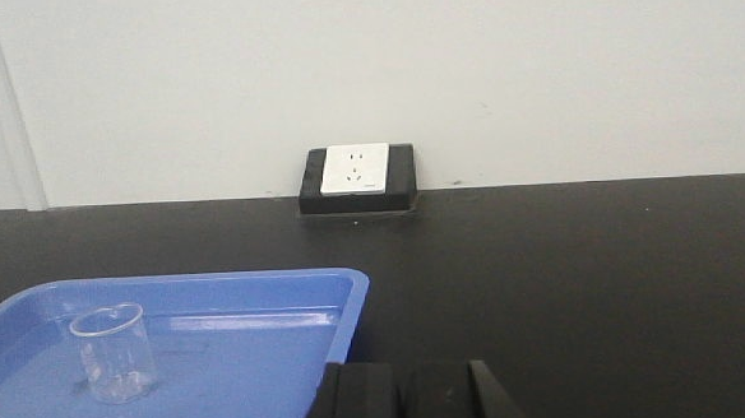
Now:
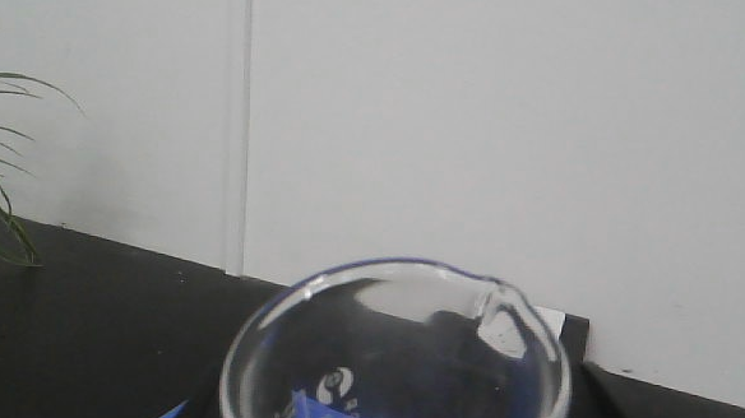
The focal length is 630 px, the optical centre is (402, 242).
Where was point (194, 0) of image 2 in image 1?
out of view
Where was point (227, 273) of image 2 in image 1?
[30, 210]
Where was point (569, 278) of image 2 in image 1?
[382, 108]
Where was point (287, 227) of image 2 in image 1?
[81, 140]
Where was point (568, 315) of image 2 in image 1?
[391, 145]
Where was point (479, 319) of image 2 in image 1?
moved
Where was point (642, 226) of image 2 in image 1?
[433, 35]
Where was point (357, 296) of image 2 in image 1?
moved
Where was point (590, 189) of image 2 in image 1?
[376, 11]
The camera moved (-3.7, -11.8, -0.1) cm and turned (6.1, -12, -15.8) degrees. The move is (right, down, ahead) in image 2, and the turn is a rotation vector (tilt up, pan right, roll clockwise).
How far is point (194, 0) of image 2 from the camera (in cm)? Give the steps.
Same point in image 1: out of view, so can't triangulate
Depth ≈ 100.5 cm
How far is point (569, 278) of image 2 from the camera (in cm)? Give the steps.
Same point in image 1: (382, 108)
Lens distortion: small
With the camera's turn undone = (382, 108) rotated by (-6.1, 12, 15.8) degrees = (541, 192)
Parallax in y = 192 - 278 = -86 px
Pixels from centre = 192 - 242 = -50 px
Depth = (focal length * move down - pixels from centre * move ahead) / parallax = (630 * (-11.8) - (-50) * (-0.1)) / (-86) = (-7434 - 5) / (-86) = -7439 / (-86) = 86.5 cm
